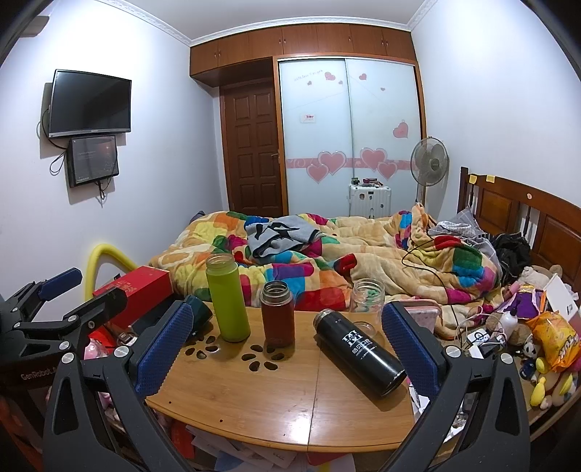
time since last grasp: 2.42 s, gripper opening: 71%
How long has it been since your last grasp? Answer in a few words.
2.42 s
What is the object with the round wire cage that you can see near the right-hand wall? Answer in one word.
Fan
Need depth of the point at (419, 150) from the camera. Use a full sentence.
From the viewpoint of this photo, the point at (419, 150) is 1.5 m away.
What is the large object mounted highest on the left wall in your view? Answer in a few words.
A flat black screen
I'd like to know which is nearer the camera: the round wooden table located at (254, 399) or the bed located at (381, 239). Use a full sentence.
Checking the round wooden table located at (254, 399) against the bed located at (381, 239), the one with less depth is the round wooden table.
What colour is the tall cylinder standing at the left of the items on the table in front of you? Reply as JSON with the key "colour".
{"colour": "green"}
